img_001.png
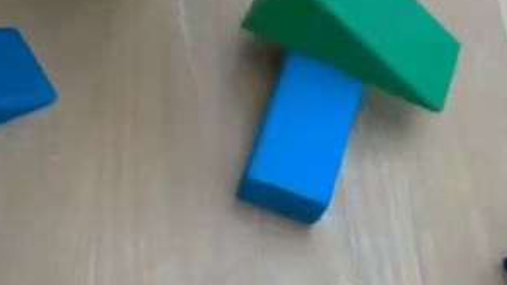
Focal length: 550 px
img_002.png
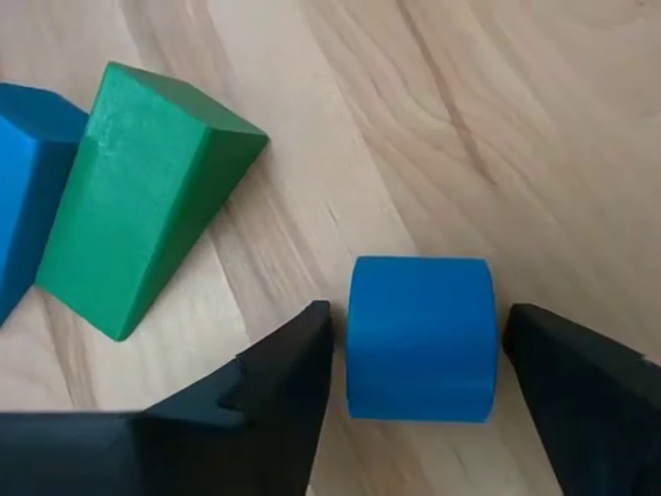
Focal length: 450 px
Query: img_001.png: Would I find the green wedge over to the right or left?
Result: Right.
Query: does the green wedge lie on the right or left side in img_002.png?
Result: Left.
